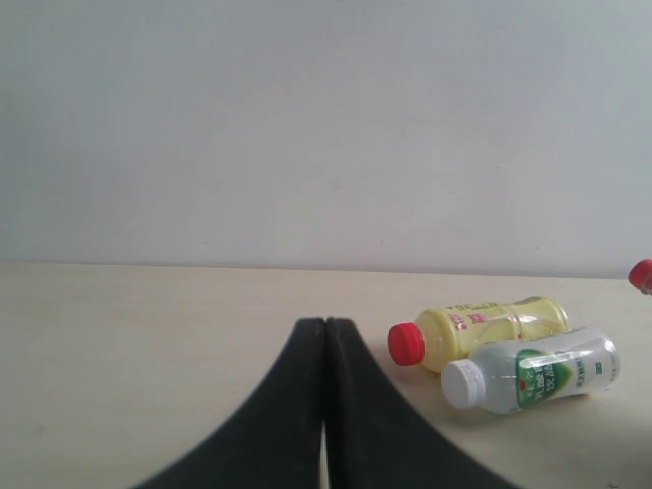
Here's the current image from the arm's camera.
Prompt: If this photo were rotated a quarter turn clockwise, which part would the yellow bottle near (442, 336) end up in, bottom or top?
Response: Bottom

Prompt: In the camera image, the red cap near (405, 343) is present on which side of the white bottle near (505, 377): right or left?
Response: Left

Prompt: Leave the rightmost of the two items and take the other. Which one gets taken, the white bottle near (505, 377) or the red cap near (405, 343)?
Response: The red cap

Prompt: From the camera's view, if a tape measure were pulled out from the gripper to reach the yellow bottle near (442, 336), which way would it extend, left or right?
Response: Right

